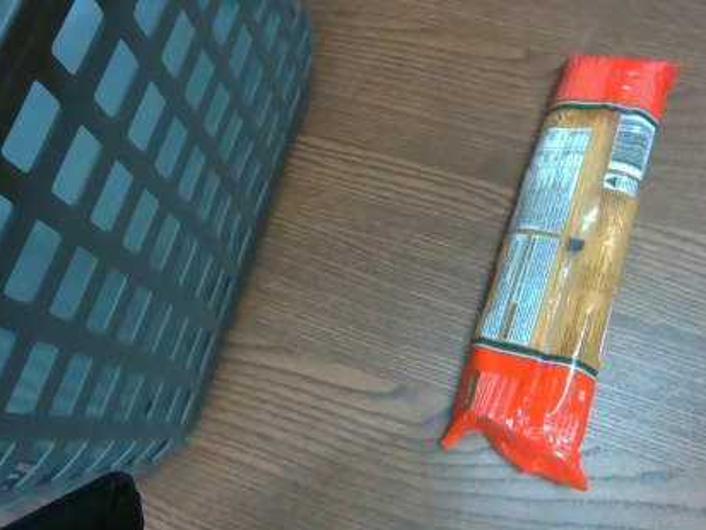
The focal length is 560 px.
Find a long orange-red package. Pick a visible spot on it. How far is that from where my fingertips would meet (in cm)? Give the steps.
Where the fingertips would meet: at (417, 505), depth ≈ 9.5 cm
Long orange-red package: at (532, 365), depth ≈ 33.1 cm
Forward = object depth - fingertip depth = 33.1 - 9.5 = 23.6 cm
Right of the fingertips ≈ 6.6 cm
Down from the fingertips ≈ -0.1 cm
Straight-line distance = √(forward² + right² + down²) = √(23.6² + 6.6² + (-0.1)²) = 24.5 cm
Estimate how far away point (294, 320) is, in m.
0.39
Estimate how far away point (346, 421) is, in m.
0.36
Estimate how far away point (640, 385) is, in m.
0.36
